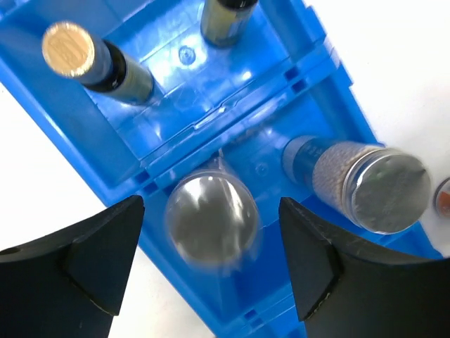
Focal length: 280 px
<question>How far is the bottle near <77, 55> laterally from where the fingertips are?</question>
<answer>In the left-right direction, the bottle near <77, 55> is displaced from the claw by 0.071 m left.</answer>
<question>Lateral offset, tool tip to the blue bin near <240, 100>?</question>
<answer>Laterally, the blue bin near <240, 100> lies away from the gripper tips by 0.020 m right.</answer>
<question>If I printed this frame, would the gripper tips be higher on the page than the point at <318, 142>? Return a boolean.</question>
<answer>False.</answer>
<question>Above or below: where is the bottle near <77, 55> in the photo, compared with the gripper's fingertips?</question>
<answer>In the photo, the bottle near <77, 55> is above the gripper's fingertips.</answer>
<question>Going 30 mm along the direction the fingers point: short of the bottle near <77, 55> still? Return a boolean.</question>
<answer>True</answer>
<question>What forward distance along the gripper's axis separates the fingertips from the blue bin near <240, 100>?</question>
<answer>The fingertips would draw level with the blue bin near <240, 100> after a forward move of 0.087 m.</answer>
